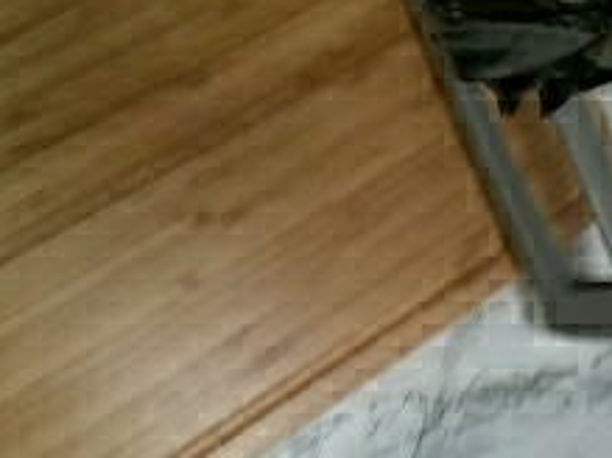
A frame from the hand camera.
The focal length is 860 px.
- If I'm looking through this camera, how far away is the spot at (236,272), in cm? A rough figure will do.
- roughly 42 cm
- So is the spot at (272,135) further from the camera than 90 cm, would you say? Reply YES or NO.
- NO
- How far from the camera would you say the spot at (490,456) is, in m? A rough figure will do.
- roughly 0.44 m
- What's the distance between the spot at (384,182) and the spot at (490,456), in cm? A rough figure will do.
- roughly 15 cm
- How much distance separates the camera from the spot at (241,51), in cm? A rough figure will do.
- roughly 43 cm
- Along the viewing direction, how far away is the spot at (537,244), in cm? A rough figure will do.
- roughly 42 cm
